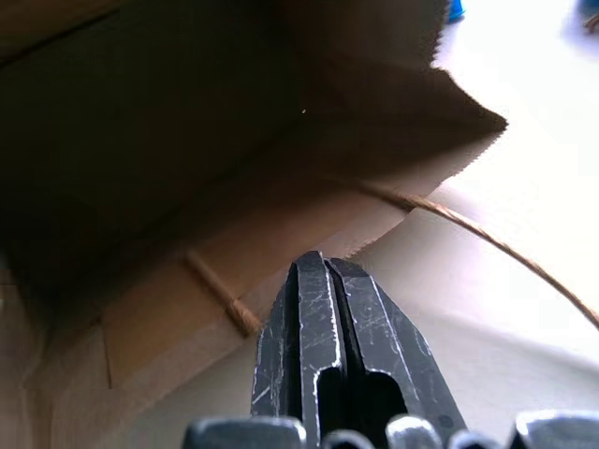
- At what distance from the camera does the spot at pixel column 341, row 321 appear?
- 2.7 inches.
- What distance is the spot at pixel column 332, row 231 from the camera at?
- 5.0 inches.
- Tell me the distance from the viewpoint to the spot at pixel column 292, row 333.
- 2.6 inches.
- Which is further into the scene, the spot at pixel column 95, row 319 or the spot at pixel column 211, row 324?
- The spot at pixel column 95, row 319.
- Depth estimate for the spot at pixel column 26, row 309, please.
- 5.7 inches.
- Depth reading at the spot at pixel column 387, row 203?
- 4.9 inches.
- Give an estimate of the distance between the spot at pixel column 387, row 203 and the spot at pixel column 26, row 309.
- 5.7 inches.
